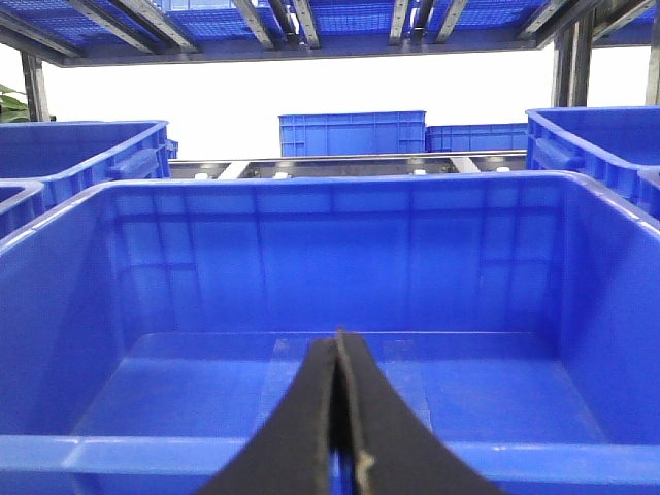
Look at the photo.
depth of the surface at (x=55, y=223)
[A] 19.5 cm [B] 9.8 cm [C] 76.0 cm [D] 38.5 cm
D
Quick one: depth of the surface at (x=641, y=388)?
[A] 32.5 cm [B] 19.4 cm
A
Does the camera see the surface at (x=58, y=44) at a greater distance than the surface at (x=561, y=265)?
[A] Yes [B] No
A
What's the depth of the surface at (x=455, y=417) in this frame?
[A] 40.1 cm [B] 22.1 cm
A
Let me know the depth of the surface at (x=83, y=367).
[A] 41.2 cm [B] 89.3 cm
A
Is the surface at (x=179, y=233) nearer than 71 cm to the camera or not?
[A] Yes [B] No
A
